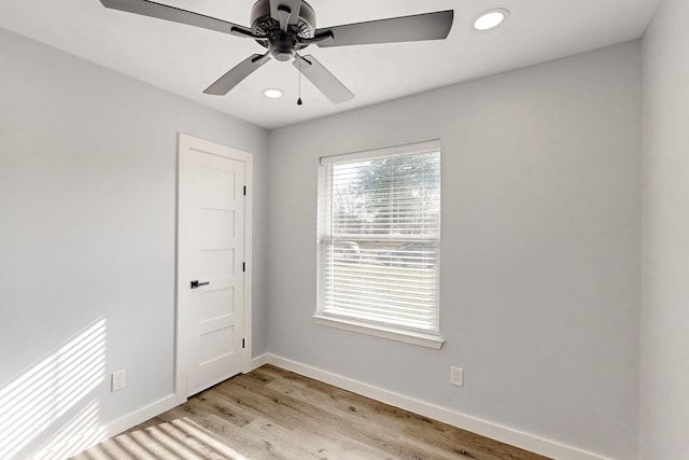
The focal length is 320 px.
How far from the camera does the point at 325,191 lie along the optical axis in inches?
122

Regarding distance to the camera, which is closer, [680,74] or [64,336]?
[680,74]

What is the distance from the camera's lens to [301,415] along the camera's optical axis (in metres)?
2.45

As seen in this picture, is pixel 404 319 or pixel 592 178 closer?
pixel 592 178

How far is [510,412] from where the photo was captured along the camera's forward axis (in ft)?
6.95

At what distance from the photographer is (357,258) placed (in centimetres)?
289

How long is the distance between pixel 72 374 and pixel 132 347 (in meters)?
0.36

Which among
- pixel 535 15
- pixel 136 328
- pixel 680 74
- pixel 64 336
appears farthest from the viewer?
pixel 136 328

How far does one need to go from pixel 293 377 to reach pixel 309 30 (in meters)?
2.87

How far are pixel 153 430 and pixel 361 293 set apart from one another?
181 centimetres

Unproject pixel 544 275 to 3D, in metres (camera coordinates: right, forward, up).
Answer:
(1.26, 2.02, -0.29)

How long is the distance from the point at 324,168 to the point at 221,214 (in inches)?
41.4

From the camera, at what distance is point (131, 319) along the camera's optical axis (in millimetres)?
2295

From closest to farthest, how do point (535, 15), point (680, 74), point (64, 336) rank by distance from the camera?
point (680, 74), point (535, 15), point (64, 336)

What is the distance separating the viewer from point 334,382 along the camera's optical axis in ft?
9.53

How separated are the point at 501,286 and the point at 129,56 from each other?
2.82 metres

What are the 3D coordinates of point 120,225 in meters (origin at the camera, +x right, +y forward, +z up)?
(-1.56, 2.22, 0.03)

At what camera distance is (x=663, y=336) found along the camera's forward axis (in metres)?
1.44

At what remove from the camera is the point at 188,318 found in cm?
266

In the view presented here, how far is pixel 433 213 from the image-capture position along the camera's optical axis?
2492mm

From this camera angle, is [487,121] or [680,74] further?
[487,121]

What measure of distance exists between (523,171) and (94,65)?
9.48ft

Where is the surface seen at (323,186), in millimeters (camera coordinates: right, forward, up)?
(-202, 3088, 415)
